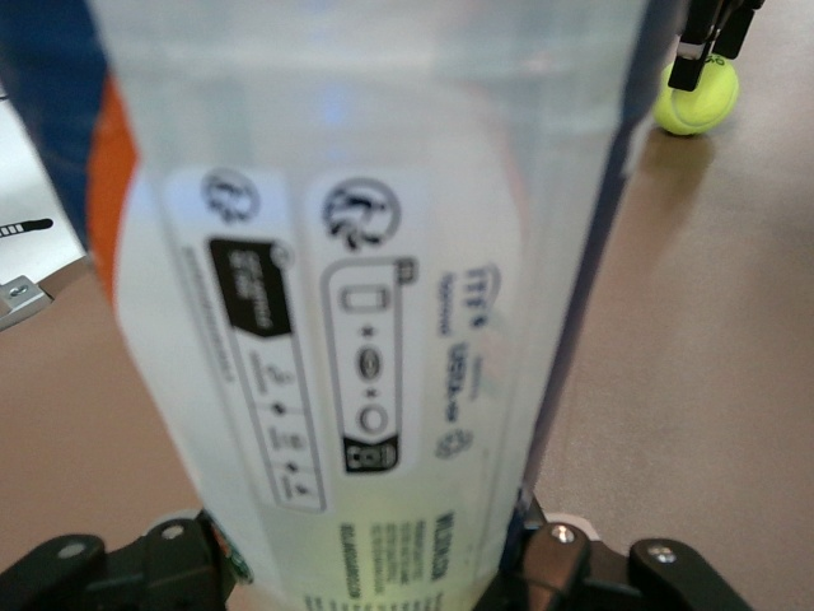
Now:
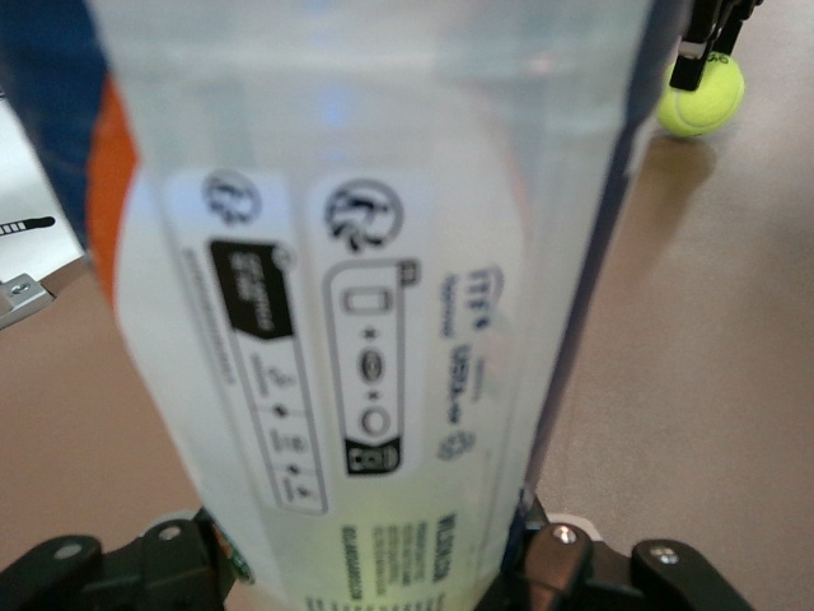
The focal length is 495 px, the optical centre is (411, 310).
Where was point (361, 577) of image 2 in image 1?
[360, 575]
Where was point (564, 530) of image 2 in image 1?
[562, 529]
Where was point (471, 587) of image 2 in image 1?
[466, 587]
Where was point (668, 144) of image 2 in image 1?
[667, 142]
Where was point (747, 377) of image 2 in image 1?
[745, 376]
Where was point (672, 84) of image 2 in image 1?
[670, 84]
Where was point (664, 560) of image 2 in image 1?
[662, 559]
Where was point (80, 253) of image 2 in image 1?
[81, 254]
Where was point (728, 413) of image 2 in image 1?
[726, 412]
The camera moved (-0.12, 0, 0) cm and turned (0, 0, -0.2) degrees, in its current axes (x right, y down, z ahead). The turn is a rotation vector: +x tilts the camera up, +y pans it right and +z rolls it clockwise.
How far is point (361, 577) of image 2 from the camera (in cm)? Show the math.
In image 1: (360, 575)
Lens distortion: small
With the camera's turn undone = (360, 575) rotated by (0, 0, 0.2) degrees = (359, 575)
Disparity in x = 359 - 361 = -2 px, too small to triangulate
Depth ≈ 8.5 cm
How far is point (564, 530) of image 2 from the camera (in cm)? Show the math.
In image 1: (562, 529)
Lens distortion: small
With the camera's turn undone = (562, 529) rotated by (0, 0, 0.2) degrees = (561, 530)
Disparity in x = 561 - 564 = -3 px, too small to triangulate
Depth ≈ 11.1 cm
